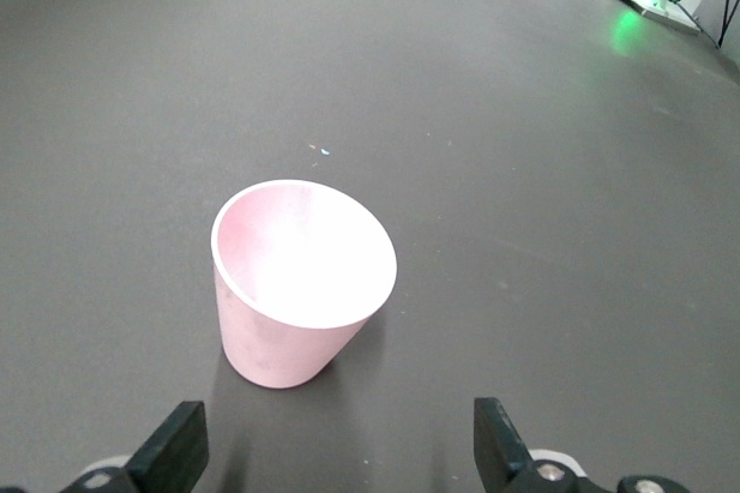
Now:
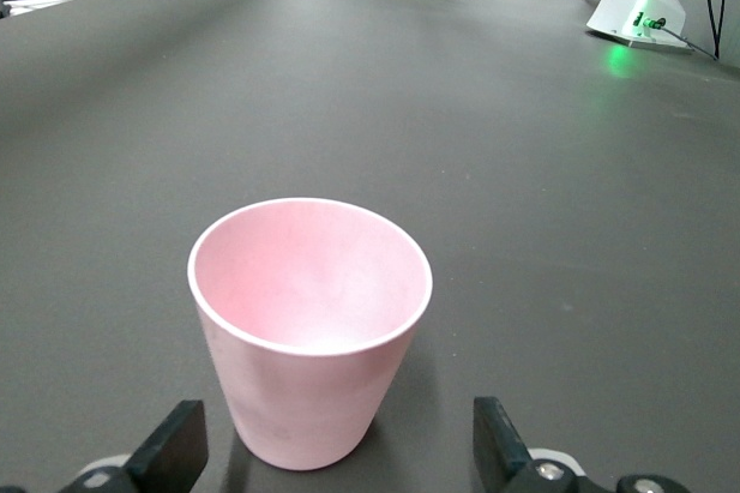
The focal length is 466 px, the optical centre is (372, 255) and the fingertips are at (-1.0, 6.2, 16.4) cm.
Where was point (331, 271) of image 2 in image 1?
[318, 245]
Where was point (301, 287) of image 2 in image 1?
[291, 250]
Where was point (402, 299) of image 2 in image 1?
[373, 283]
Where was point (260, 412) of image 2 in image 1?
[251, 349]
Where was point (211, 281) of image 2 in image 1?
[227, 248]
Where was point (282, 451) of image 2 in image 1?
[260, 374]
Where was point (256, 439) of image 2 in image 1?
[241, 364]
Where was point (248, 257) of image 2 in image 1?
[254, 226]
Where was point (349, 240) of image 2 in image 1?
[336, 223]
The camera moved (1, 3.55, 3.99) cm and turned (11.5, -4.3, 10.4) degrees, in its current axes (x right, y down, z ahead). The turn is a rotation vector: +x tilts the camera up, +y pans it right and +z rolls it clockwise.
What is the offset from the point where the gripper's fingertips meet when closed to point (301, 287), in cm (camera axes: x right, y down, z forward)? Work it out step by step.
Same point in image 1: (291, 250)
Lens distortion: small
Corrected for the turn = (291, 250) rotated by (-11.5, 4.3, -10.4) degrees = (334, 356)
Shift in y = 356 - 287 = 69 px
Pixels from centre = 356 - 255 = 101 px
Depth = (focal length × move down - pixels from centre × move ahead) / shift = (466 × 3.55 - 101 × 3.99) / 69 = (1654.3 - 402.99) / 69 = 1251.31 / 69 = 18.1 cm
Right of the camera = (x - centre x) × depth / focal length = (301 - 372) × 18.1 / 466 = -2.8 cm
Down from the camera = (y - centre y) × depth / focal length = (287 - 255) × 18.1 / 466 = 1.2 cm
From the fingertips = (right, down, depth) - fingertips = (-2.8, 1.2, 18.1) - (-1.0, 6.2, 16.4) = (-1.8, -5.0, 1.7) cm
Would the fingertips close on that exact spot? no
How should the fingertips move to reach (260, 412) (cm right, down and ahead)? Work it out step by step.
Same point in image 1: (251, 349)
Lens distortion: small
Corrected for the turn = (251, 349) rotated by (-11.5, 4.3, -10.4) degrees = (309, 468)
Shift in y = 468 - 412 = 56 px
Pixels from centre = 468 - 255 = 213 px
Depth = (focal length × move down - pixels from centre × move ahead) / shift = (466 × 3.55 - 213 × 3.99) / 56 = (1654.3 - 849.87) / 56 = 804.43 / 56 = 14.4 cm
Right of the camera = (x - centre x) × depth / focal length = (260 - 372) × 14.4 / 466 = -3.5 cm
Down from the camera = (y - centre y) × depth / focal length = (412 - 255) × 14.4 / 466 = 4.9 cm
From the fingertips = (right, down, depth) - fingertips = (-3.5, 4.9, 14.4) - (-1.0, 6.2, 16.4) = (-2.5, -1.3, -2.0) cm
Would the fingertips close on that exact spot? maybe
